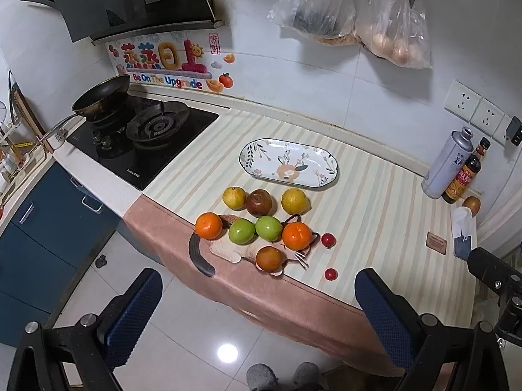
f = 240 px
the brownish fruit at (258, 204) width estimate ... 0.06 metres
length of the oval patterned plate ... 0.28 metres
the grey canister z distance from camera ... 0.44 metres
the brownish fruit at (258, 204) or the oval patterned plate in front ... the brownish fruit
